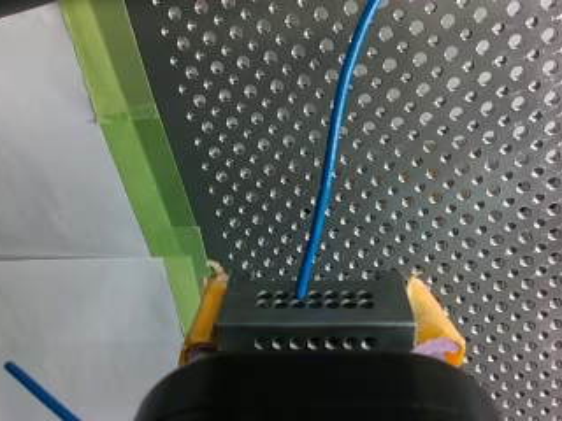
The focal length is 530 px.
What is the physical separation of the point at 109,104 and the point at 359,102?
18.9cm

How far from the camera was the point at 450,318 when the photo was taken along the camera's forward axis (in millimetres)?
426

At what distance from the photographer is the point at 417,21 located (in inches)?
13.49

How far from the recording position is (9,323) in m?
0.546

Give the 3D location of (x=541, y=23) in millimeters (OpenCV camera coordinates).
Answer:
(163, -117, 328)

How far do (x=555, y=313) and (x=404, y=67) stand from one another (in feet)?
0.742

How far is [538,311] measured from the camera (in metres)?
0.407

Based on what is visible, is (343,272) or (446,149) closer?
(446,149)

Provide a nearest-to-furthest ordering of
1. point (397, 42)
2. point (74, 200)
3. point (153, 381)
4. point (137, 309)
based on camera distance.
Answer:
point (397, 42), point (74, 200), point (137, 309), point (153, 381)

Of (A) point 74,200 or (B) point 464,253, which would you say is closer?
(B) point 464,253

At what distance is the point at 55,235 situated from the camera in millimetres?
479

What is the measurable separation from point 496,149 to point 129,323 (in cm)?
35.9

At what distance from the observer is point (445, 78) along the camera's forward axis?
1.155 feet

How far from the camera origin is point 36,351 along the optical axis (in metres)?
0.558

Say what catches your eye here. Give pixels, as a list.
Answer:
- black connector block (315, 309)
- blue cable (332, 149)

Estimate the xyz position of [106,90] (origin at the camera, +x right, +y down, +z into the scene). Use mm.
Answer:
(-131, -90, 408)

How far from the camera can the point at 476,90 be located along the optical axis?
0.351m

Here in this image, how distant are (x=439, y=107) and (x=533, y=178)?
3.29 inches
